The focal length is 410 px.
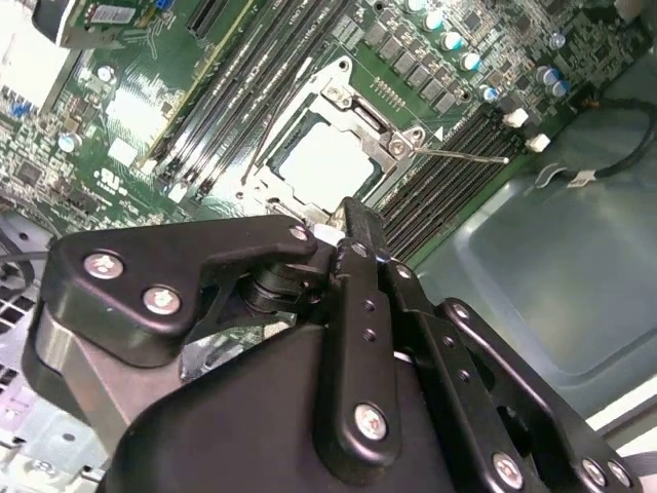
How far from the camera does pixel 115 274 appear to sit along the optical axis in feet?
0.225

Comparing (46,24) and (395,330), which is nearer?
(395,330)

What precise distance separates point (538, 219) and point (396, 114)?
0.096 meters

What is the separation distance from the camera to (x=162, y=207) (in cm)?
25.0

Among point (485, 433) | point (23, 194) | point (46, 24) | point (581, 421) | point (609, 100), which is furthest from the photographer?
point (23, 194)

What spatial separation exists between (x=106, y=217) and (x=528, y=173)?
26.0 centimetres

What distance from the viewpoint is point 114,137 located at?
0.751 feet

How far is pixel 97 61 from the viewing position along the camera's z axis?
8.29 inches

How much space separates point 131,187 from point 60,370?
0.633ft

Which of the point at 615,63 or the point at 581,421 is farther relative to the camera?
the point at 615,63

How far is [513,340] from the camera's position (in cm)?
18.2

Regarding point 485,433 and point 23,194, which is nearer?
point 485,433

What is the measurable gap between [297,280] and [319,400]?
47 millimetres

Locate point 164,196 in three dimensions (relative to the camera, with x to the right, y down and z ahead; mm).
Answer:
(-99, -29, 247)

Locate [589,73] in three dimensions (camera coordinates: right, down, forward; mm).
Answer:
(145, -95, 222)

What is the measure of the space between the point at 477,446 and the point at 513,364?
45 millimetres

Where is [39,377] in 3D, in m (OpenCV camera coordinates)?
(-0.055, 0.025, 0.077)

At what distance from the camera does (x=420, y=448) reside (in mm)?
71

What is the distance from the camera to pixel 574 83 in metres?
0.224

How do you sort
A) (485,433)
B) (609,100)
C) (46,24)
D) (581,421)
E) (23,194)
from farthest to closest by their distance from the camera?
(23,194) → (609,100) → (46,24) → (581,421) → (485,433)

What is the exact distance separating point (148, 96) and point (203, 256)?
0.568ft

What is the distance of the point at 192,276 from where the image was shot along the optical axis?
7.8 cm

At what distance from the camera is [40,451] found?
0.741ft
